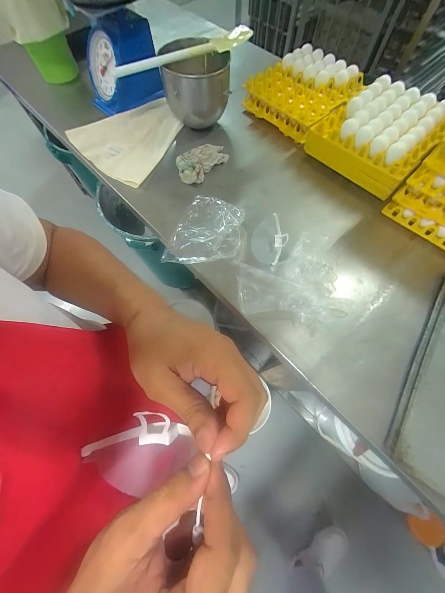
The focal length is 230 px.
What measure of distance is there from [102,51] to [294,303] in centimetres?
102.7

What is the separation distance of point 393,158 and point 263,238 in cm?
37.9

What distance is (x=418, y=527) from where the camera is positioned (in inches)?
34.13

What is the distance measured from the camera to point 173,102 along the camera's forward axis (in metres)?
0.719

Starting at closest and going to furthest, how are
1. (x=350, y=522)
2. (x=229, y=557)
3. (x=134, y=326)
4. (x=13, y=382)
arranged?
(x=229, y=557)
(x=13, y=382)
(x=134, y=326)
(x=350, y=522)

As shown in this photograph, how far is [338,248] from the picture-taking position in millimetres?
609

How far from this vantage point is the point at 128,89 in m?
0.772

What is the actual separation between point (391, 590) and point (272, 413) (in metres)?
1.430

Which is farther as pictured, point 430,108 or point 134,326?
point 430,108

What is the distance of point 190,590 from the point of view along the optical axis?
0.378 feet

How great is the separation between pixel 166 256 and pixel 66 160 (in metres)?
0.807

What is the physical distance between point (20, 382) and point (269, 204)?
0.673 meters

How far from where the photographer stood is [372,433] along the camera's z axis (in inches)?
17.27

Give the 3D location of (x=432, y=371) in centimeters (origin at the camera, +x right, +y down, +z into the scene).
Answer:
(43.2, 15.5, 47.7)

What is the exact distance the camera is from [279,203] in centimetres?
67.9

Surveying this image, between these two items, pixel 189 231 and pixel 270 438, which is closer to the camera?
pixel 189 231

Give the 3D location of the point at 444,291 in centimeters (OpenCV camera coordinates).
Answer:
(52.1, -1.2, 54.3)

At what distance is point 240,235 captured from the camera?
0.590 metres

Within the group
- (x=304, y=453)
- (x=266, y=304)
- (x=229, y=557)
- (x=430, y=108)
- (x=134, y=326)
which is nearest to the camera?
(x=229, y=557)

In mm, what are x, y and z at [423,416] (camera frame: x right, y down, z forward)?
(389, 232, 446)

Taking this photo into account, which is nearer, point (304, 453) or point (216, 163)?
point (216, 163)

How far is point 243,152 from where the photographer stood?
78.2 centimetres

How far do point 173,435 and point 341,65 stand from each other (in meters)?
1.131
